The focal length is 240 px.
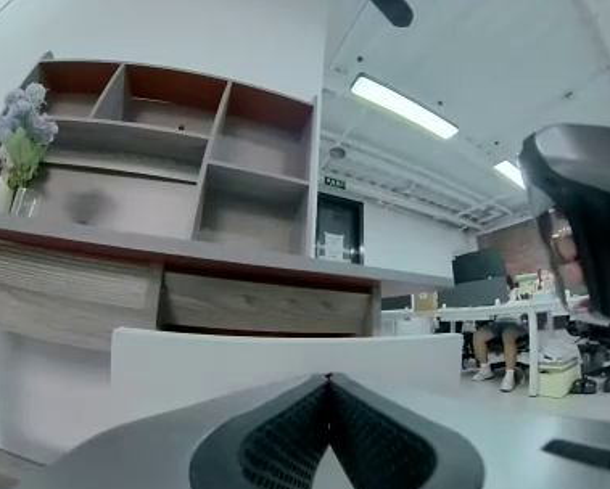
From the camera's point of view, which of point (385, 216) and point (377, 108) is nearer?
point (377, 108)

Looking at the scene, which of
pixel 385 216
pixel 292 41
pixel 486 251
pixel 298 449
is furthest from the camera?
pixel 385 216

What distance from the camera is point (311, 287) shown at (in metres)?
0.227

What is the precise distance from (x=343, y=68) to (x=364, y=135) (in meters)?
0.999

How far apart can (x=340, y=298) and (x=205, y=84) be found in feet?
2.256

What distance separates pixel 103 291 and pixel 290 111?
688 mm

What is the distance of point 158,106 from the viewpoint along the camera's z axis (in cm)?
63.0

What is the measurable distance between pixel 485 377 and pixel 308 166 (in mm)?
2866

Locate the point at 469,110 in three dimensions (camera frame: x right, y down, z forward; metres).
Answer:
(1.821, -1.582, 2.236)

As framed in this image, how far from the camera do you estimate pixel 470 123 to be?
94.93 inches

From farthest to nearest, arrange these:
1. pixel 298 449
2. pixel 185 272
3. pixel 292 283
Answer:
pixel 292 283 → pixel 185 272 → pixel 298 449

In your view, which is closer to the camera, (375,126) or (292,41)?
(292,41)

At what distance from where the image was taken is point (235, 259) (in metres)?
0.164

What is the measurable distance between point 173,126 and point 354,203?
391.7 centimetres

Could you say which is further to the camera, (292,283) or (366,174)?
(366,174)

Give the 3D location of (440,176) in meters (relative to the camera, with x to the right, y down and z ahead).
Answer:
(2.108, -1.120, 3.440)

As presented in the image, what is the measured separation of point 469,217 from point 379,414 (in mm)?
5771

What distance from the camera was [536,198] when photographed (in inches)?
3.63

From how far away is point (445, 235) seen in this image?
4.701 metres

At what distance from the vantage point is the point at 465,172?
331.3 cm

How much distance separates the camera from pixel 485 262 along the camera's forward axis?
1.988 meters

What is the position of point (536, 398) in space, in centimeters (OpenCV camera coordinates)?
(182.3, 120.1, 119.4)

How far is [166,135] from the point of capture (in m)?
0.502
